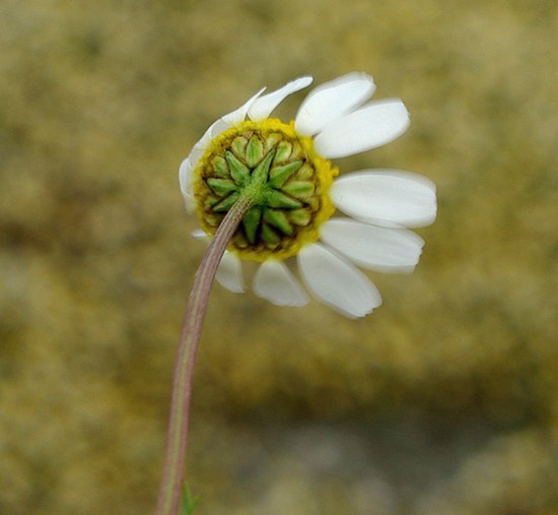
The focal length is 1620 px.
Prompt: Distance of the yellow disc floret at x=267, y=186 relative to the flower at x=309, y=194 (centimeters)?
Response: 0.3 cm

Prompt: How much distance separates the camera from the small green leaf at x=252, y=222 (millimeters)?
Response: 125 mm

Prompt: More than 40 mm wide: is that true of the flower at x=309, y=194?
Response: no

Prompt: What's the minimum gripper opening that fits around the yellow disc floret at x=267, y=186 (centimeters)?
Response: 1.1 cm

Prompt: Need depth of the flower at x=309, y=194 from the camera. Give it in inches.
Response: 5.0 in

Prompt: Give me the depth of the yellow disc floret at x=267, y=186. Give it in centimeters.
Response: 12.5 cm

